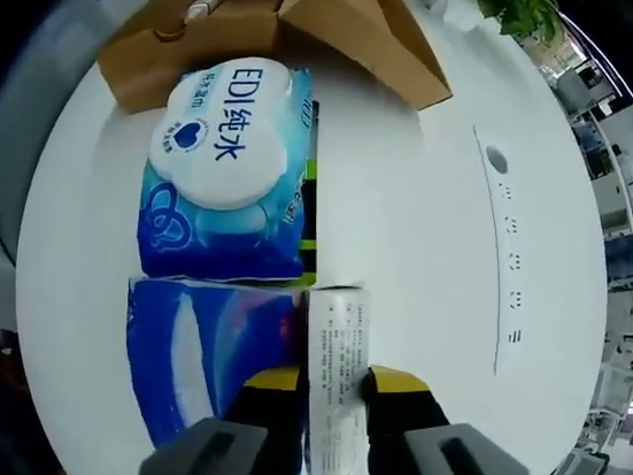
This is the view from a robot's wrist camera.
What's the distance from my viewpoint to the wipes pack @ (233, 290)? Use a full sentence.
Looking through the camera, the wipes pack @ (233, 290) is about 10.5 cm away.
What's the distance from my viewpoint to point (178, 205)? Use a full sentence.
Looking through the camera, point (178, 205) is about 10.1 cm away.
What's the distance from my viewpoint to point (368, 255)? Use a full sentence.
Looking through the camera, point (368, 255) is about 17.4 cm away.
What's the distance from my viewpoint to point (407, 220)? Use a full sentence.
Looking through the camera, point (407, 220) is about 18.7 cm away.
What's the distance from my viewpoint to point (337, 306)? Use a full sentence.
Looking through the camera, point (337, 306) is about 10.5 cm away.
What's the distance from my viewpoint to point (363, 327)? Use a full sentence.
Looking through the camera, point (363, 327) is about 10.3 cm away.
